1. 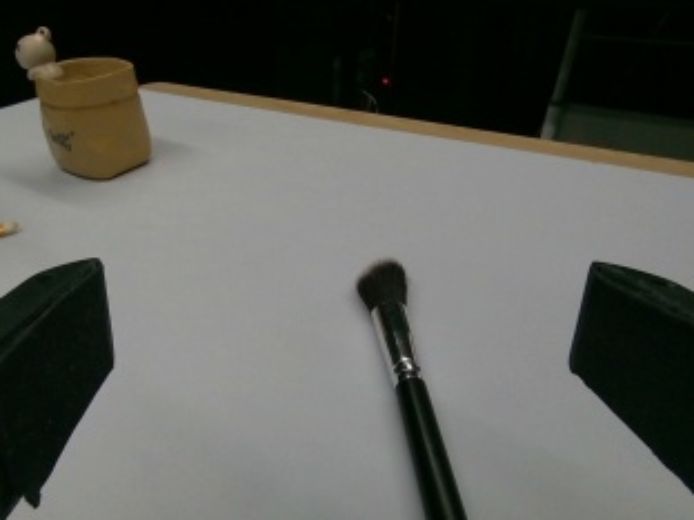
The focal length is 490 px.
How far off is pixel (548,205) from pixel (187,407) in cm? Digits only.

25.7

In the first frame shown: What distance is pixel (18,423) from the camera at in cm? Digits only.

6.0

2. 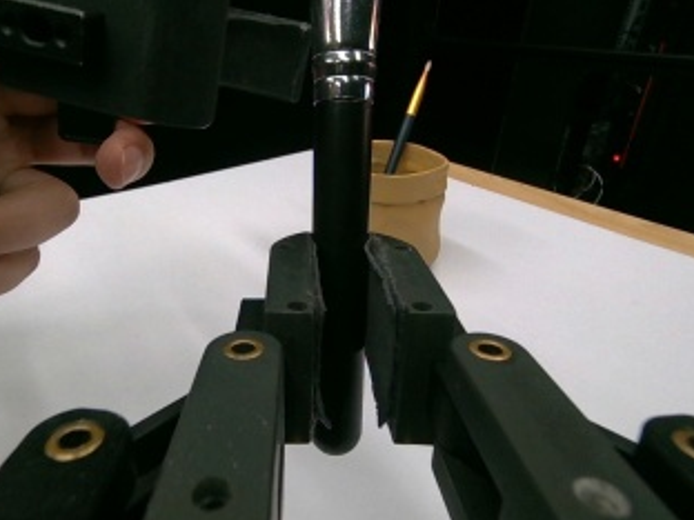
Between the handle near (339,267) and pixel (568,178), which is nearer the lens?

handle near (339,267)

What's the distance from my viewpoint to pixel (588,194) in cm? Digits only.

185.1

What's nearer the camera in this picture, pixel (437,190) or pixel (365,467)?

pixel (365,467)

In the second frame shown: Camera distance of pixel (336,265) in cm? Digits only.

8.7

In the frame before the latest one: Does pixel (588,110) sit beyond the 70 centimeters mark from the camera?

yes

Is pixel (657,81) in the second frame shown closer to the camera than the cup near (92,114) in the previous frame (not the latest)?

no

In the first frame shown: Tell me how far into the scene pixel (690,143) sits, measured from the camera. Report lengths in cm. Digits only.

150.1

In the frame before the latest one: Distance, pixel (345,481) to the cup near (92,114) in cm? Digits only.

31.1

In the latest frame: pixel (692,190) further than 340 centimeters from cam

no

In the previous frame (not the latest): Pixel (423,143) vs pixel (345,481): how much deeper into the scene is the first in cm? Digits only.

26.6

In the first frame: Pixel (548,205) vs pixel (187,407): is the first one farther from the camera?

yes

